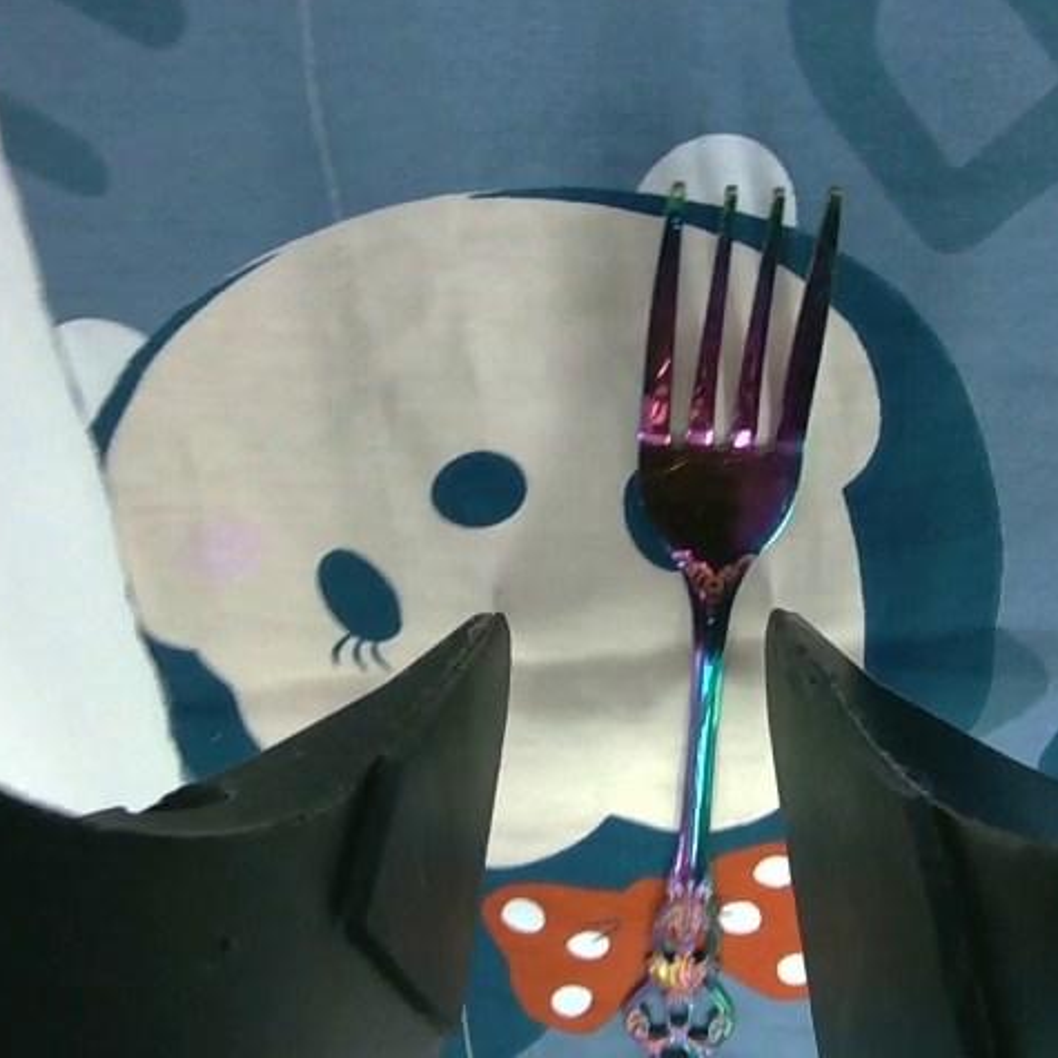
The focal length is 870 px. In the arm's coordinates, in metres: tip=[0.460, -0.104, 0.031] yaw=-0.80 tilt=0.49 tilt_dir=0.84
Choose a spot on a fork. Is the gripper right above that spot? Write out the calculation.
Fork: at (718, 495)
Spot straight below the gripper: (634, 629)
Gap right in the image ≈ 0.014 m
Gap up in the image ≈ 0.026 m
Image right, in the arm's axes = (cos(yaw), sin(yaw)) = (cos(-0.80), sin(-0.80)) = (0.697, -0.717)
Image up, in the arm's axes = (-sin(yaw), cos(yaw)) = (0.717, 0.697)
Move = gap right × image right + gap up × image up = 0.014 × (0.697, -0.717) + 0.026 × (0.717, 0.697) = (0.028, 0.008) m
Target = tip + move = (0.460, -0.104) + (0.028, 0.008) = (0.488, -0.096) m
Length of the move = √(0.028² + 0.008²) = 0.029 m
Lined up (within 0.02 m)? 0.029 ≥ 0.02, so no
